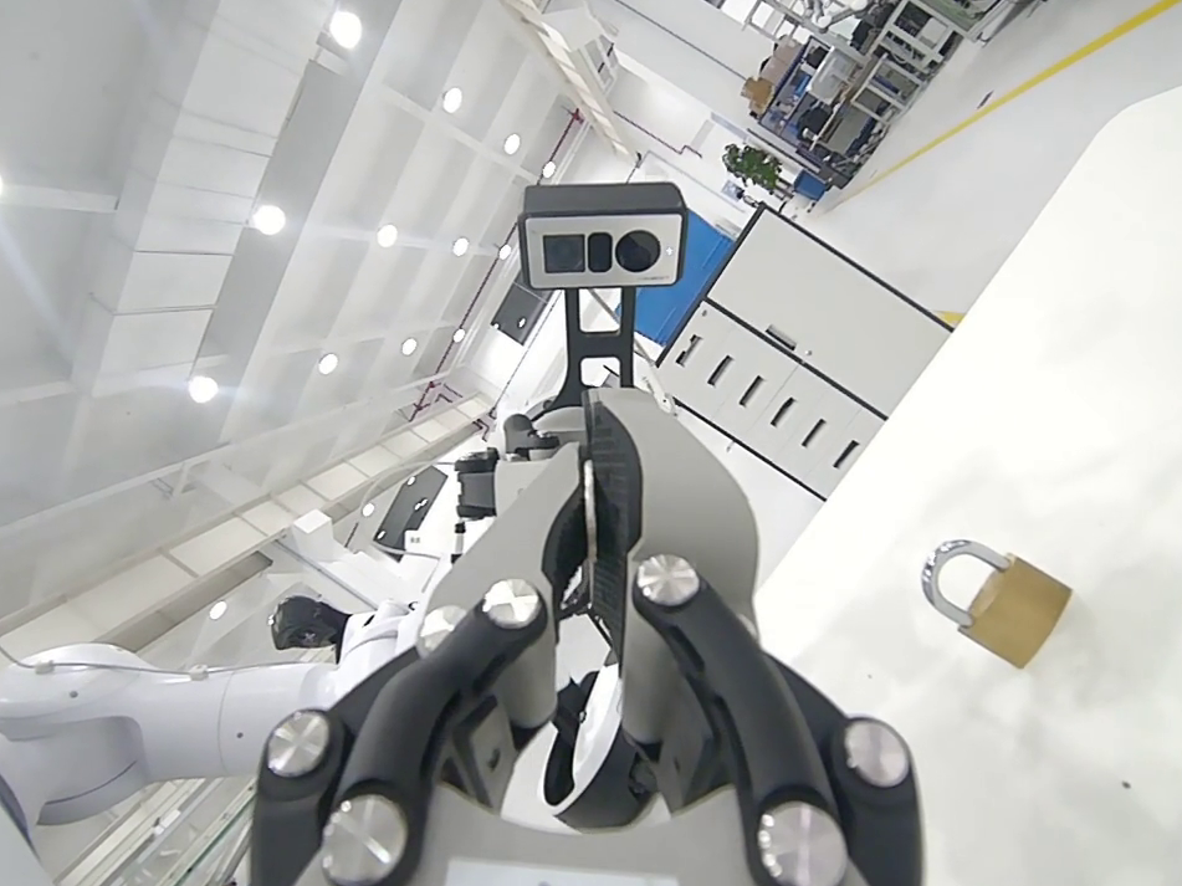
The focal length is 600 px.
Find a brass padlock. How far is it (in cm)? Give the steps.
Location: (1018, 604)
Edge pixels: (965, 634), (1013, 556)
Apparent span = √((1013 − 965)² + (634 − 556)²) = 92 px
Real span ≈ 4.1 cm
Distance = focal length × real span ÷ apparent span = 600 × 4.1 ÷ 92 = 26.7 cm
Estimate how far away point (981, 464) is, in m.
0.375
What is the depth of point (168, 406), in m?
4.036
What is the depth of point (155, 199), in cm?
306.0
